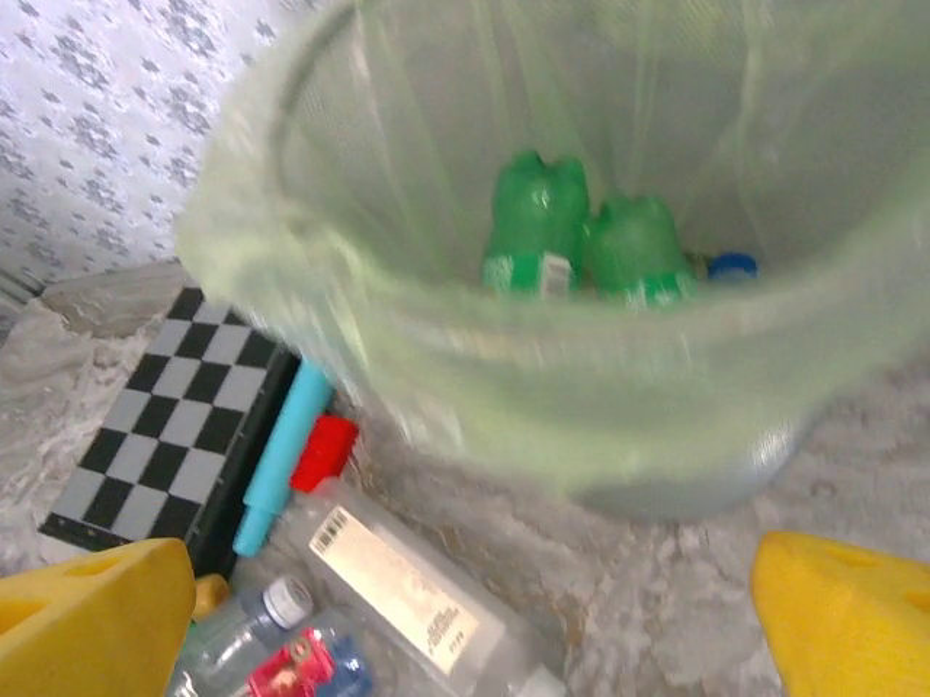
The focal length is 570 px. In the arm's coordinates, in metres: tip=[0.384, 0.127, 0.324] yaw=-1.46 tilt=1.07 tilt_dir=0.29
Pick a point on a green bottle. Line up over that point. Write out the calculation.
Green bottle: at (534, 250)
Where the gripper would land: (638, 682)
Error right in the image ≈ -0.009 m
Error up in the image ≈ 0.210 m
Image right, in the arm's axes = (cos(yaw), sin(yaw)) = (cos(-1.46), sin(-1.46)) = (0.111, -0.994)
Image up, in the arm's axes = (-sin(yaw), cos(yaw)) = (0.994, 0.111)
Move = error right × image right + error up × image up = -0.009 × (0.111, -0.994) + 0.210 × (0.994, 0.111) = (0.208, 0.032) m
New position = tip + move = (0.384, 0.127) + (0.208, 0.032) = (0.592, 0.159) m
Distance to move = √(0.208² + 0.032²) = 0.210 m
Lined up to begin with (within 0.02 m)? 0.210 ≥ 0.02, so no
